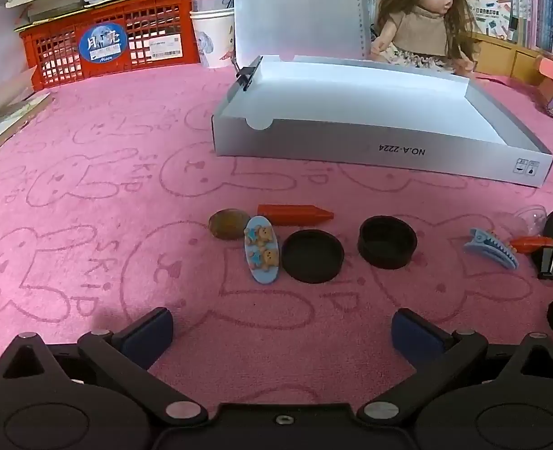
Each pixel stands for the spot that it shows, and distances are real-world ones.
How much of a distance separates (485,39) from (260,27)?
0.446 meters

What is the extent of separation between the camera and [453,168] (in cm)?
24.8

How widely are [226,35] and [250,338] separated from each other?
0.479 metres

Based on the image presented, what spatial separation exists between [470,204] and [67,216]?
0.301 meters

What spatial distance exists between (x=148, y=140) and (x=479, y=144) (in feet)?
0.961

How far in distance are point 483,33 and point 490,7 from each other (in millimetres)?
62

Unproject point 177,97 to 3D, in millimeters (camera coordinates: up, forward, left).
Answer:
(160, 390, 125)

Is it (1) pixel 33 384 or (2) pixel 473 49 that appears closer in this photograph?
(1) pixel 33 384

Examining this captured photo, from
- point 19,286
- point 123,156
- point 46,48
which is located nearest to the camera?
point 19,286

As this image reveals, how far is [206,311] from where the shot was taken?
161mm

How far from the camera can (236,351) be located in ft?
0.477

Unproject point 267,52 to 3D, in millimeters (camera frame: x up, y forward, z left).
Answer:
(272, 483, 16)

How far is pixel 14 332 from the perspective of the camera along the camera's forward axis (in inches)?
5.66

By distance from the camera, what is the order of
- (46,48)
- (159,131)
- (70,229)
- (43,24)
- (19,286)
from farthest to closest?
1. (46,48)
2. (43,24)
3. (159,131)
4. (70,229)
5. (19,286)

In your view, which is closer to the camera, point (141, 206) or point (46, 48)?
point (141, 206)

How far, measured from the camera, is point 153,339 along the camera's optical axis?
12.0 centimetres

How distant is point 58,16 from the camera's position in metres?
0.442

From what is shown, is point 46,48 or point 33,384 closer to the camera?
point 33,384

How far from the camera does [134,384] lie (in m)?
0.066

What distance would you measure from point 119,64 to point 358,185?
535 mm

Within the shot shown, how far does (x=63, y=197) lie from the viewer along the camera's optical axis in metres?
0.235

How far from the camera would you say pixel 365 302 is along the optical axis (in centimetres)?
16.4

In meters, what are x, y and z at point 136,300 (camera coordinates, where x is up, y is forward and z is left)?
(-0.040, 0.165, 0.074)
